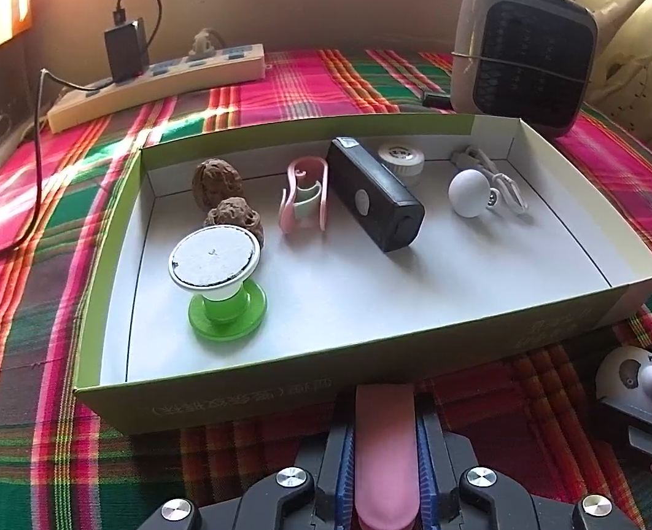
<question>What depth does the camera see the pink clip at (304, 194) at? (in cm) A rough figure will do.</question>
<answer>19 cm</answer>
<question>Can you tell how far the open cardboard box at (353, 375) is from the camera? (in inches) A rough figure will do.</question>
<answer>4 in</answer>
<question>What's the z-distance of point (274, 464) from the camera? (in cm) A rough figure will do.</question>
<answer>11 cm</answer>
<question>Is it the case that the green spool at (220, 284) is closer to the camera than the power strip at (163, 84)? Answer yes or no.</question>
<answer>yes</answer>
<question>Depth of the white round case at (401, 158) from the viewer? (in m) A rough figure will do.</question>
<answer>0.20 m</answer>
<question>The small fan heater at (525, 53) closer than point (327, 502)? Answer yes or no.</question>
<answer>no</answer>
